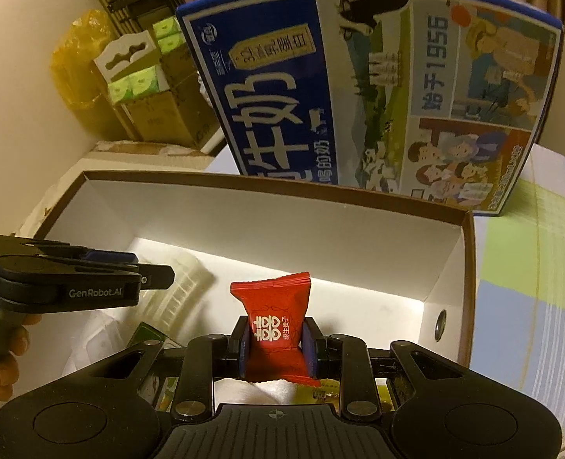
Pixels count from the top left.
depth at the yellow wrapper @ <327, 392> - 179 mm
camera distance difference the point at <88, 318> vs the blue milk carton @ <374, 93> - 87 mm
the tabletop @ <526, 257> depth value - 226 mm
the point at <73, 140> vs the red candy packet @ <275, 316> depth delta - 1052 mm
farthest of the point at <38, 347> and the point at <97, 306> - the point at <38, 347>
